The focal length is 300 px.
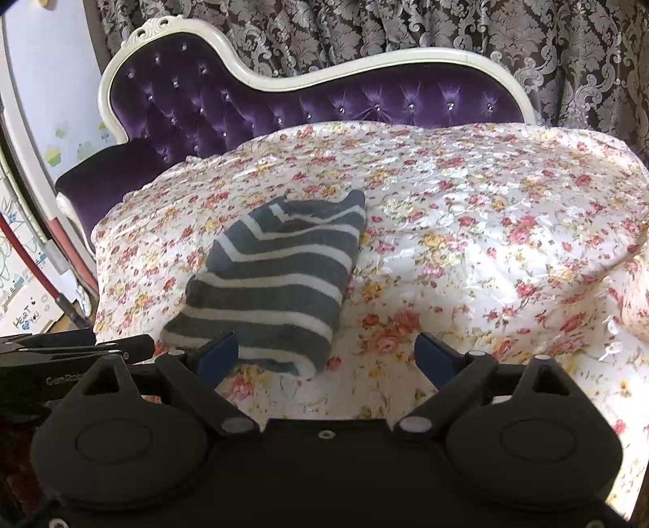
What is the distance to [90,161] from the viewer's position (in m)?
0.67

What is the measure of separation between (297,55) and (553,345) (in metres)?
0.89

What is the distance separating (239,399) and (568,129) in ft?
2.60

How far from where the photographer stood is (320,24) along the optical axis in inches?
24.48

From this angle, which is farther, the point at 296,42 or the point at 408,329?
the point at 296,42

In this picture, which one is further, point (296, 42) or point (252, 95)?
point (252, 95)

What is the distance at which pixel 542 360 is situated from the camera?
2.94 inches

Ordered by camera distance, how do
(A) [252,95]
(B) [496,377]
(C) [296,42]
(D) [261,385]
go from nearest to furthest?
(B) [496,377], (D) [261,385], (C) [296,42], (A) [252,95]

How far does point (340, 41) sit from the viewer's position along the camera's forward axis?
641mm

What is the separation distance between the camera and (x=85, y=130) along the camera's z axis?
72.2 cm

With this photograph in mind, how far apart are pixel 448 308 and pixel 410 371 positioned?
0.08m

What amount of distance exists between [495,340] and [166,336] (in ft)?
1.01

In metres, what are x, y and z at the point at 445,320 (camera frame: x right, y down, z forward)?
(0.112, 0.051, 0.270)

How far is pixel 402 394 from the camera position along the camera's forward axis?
8.63 inches

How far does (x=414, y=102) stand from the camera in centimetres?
64.4

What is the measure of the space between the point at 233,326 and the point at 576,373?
262mm

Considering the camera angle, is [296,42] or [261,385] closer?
[261,385]

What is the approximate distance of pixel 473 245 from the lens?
32.0cm

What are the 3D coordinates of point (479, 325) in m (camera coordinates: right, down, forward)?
(0.149, 0.058, 0.268)

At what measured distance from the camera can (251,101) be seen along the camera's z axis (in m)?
0.79

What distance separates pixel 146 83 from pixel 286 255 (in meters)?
0.89

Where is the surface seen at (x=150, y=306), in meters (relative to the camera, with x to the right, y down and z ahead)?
(-0.251, 0.056, 0.373)

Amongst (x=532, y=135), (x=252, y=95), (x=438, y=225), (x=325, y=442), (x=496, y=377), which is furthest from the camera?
(x=252, y=95)
